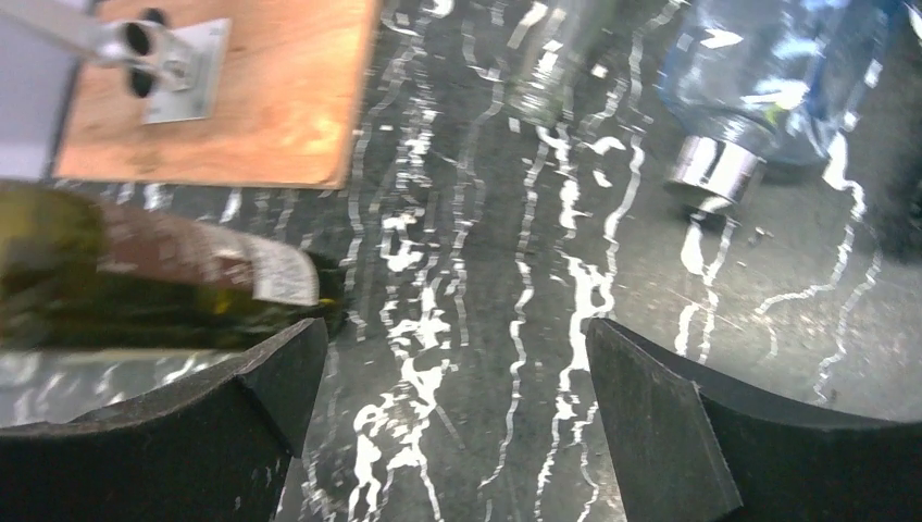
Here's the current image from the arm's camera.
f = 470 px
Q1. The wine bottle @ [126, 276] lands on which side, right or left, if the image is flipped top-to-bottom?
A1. left

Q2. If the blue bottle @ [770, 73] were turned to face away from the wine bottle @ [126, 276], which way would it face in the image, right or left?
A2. right

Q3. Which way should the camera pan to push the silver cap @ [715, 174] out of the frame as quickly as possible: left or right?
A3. left

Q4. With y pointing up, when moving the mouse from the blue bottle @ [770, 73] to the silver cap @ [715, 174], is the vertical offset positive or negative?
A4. negative

